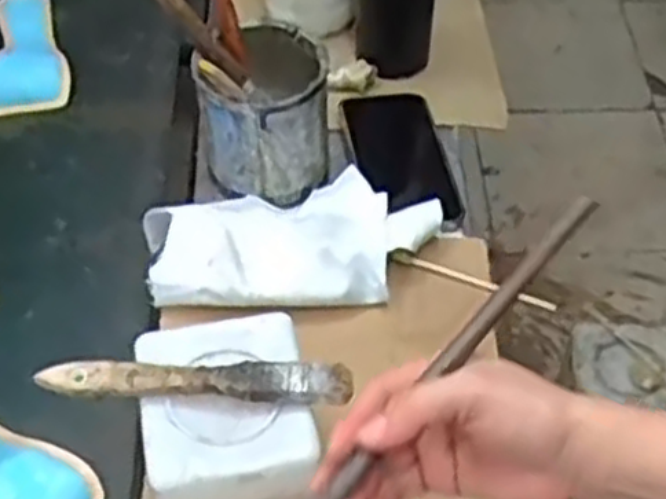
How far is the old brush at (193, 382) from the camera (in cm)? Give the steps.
Edge pixels: (33, 382), (352, 382)
True size parallel to the image plane ≈ 18.4 cm
Size in pixels = 352 − 33 = 319 px
Focal length ≈ 950 px
Depth = focal length × true size ÷ size in pixels = 950 × 18.4 ÷ 319 = 54.8 cm
